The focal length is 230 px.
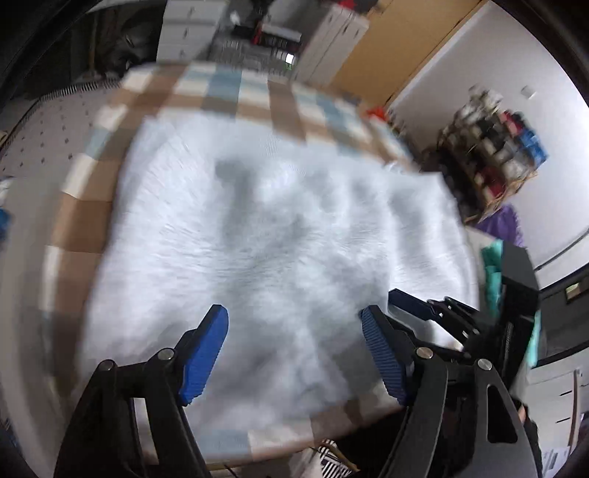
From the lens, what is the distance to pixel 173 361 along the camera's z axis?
0.219ft

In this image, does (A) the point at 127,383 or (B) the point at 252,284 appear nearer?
(A) the point at 127,383

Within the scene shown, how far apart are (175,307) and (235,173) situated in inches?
5.11

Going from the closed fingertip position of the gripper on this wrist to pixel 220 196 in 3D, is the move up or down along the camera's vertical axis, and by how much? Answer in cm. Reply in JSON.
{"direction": "up", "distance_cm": 8.1}

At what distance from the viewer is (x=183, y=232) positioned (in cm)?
17.0

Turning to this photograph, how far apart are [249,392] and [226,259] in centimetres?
10.5

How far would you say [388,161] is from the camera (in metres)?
0.44

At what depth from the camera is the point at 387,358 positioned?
0.08 m

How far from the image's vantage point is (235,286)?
0.17 meters

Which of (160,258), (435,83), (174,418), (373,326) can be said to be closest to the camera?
(174,418)

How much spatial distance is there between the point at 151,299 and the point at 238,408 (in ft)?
0.33

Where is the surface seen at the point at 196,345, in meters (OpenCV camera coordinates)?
(-0.038, 0.037, 0.077)

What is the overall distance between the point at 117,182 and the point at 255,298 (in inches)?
7.82

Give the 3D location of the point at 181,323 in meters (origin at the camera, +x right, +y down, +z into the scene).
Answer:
(-0.082, 0.054, 0.144)

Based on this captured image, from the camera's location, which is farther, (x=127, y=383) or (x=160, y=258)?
(x=160, y=258)

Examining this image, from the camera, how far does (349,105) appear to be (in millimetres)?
490

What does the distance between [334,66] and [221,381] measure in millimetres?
1487

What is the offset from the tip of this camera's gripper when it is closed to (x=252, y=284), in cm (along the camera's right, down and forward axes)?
(-3.2, -0.8, 4.1)

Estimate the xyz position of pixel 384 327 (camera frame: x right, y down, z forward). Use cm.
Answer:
(4.0, 3.5, 9.2)

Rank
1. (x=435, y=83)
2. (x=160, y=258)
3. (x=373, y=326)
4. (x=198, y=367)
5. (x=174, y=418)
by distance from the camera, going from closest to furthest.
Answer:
(x=174, y=418), (x=198, y=367), (x=373, y=326), (x=160, y=258), (x=435, y=83)

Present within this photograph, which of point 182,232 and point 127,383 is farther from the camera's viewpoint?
point 182,232

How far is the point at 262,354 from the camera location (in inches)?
6.03

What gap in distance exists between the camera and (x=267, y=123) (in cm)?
31.8

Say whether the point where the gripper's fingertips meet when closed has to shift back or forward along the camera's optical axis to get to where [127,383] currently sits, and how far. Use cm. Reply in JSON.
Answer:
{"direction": "back", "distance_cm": 7.7}

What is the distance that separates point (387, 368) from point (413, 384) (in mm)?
17

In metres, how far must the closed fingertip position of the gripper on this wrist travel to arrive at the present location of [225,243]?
0.08

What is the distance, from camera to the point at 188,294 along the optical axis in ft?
0.51
